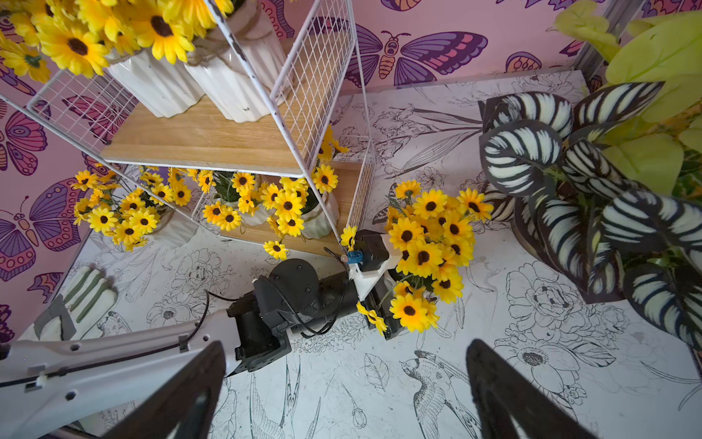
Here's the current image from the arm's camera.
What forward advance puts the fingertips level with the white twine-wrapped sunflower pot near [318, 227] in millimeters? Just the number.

305

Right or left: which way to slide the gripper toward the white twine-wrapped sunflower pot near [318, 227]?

left

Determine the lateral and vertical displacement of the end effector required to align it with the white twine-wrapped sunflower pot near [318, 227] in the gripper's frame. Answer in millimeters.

left by 49, then down by 117

